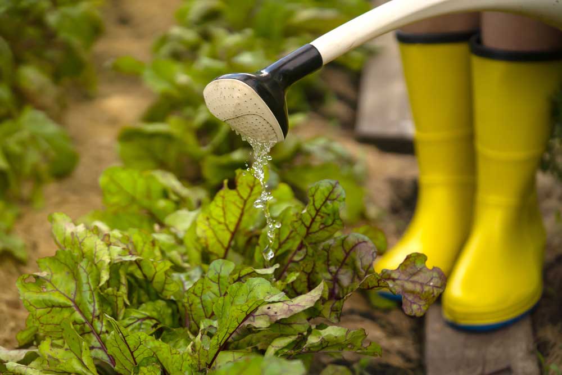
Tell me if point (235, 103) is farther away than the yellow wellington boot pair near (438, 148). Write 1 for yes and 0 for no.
0

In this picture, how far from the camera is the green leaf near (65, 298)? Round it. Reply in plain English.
Maybe 83 cm.

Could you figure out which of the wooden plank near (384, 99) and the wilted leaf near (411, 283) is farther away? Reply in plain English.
The wooden plank.

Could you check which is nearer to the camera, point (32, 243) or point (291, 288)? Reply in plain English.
Point (291, 288) is nearer.

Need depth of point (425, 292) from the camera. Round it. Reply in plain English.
Looks like 82 cm.

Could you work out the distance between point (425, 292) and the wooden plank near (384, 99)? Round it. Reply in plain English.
That's roughly 82 cm.

